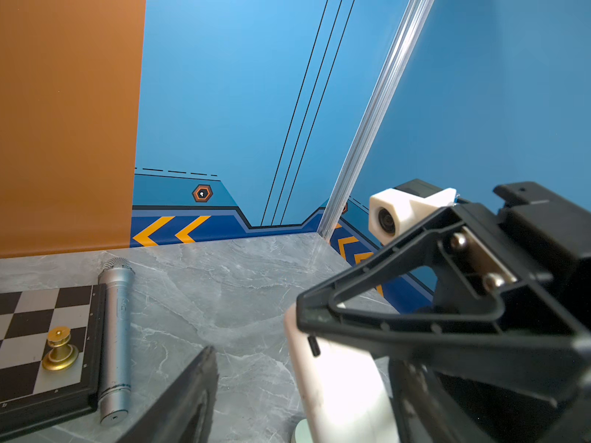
which is nearer, the point at (565, 342) or the point at (434, 104) -> point at (565, 342)
Length of the straight line joining the silver microphone at (115, 337) and the point at (173, 218)? (Unit: cm) -> 28.4
Give me the range from the camera to the silver microphone at (115, 337). (Unit: cm) -> 33.9
Distance of the point at (409, 64) from the lens? (Unit: cm) -> 67.4
